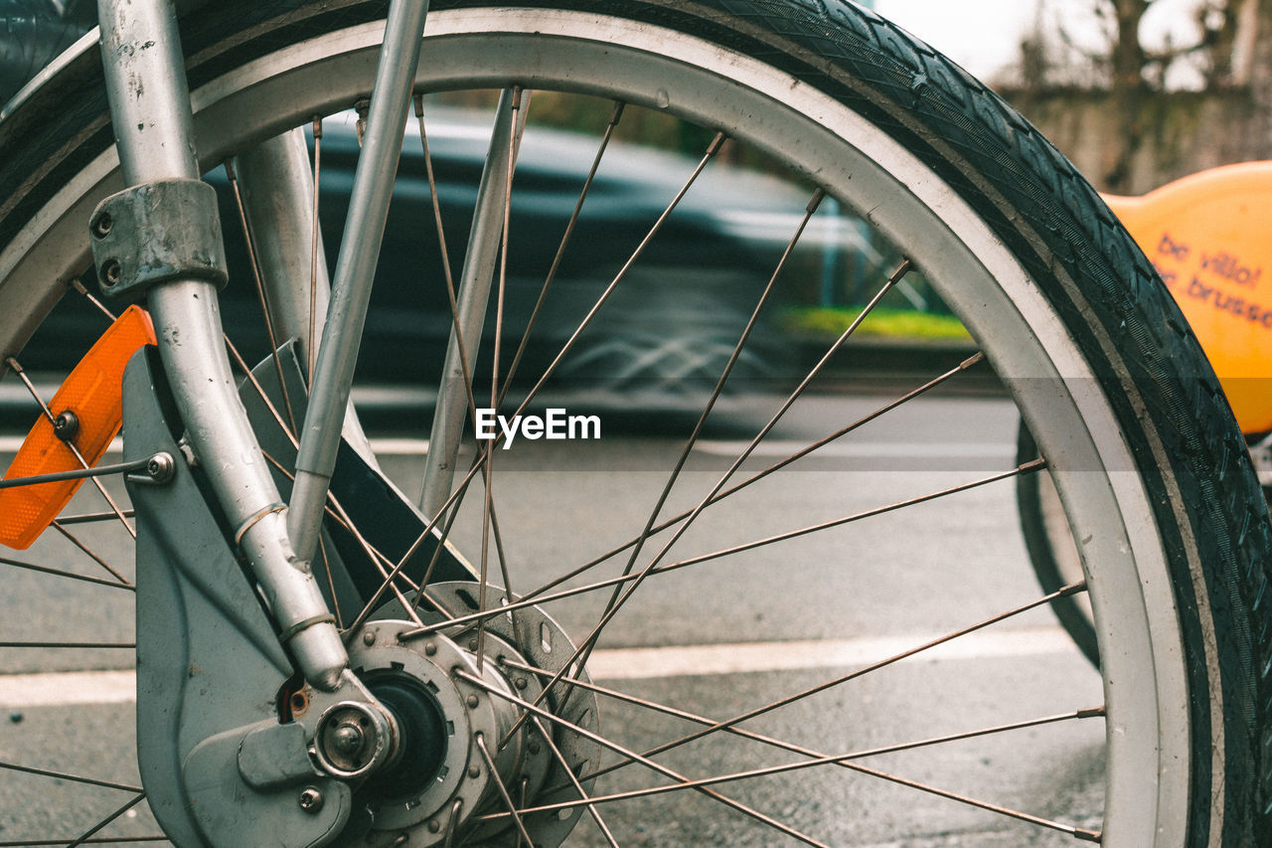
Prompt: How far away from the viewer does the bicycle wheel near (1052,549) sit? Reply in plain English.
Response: The bicycle wheel near (1052,549) appears at a camera distance of 3.459 m.

